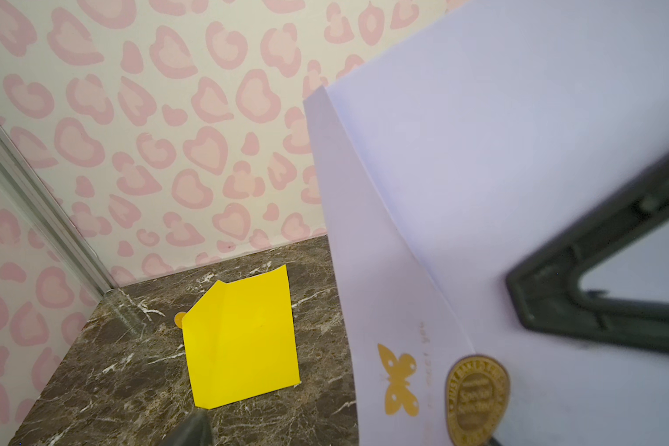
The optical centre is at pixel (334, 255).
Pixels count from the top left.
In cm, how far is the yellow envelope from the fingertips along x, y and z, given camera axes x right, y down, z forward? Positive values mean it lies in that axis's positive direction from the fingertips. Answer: (-13.2, 4.4, 34.3)
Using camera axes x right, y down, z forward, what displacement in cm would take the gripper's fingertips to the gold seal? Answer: (4.2, -1.9, -1.3)
